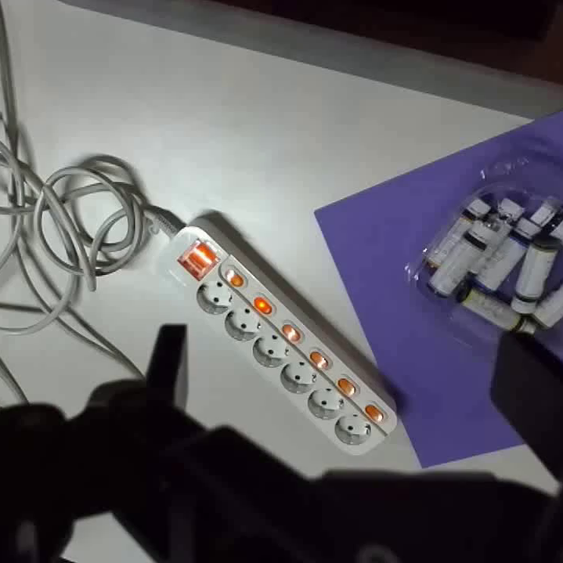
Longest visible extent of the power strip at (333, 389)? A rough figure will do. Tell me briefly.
Probably 31 centimetres.
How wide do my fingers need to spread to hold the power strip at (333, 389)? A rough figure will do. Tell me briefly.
About 8 centimetres, judging by the image.
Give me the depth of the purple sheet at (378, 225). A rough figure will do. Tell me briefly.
Roughly 59 centimetres from the viewpoint.
